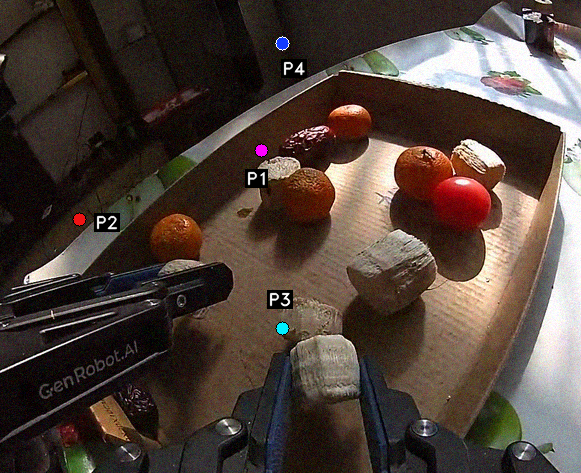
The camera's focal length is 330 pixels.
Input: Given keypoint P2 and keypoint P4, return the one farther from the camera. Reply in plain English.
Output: That's keypoint P4.
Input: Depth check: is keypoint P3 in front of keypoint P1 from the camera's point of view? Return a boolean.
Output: true
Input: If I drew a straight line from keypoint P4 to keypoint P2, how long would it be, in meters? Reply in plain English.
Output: Close to 1.4 meters.
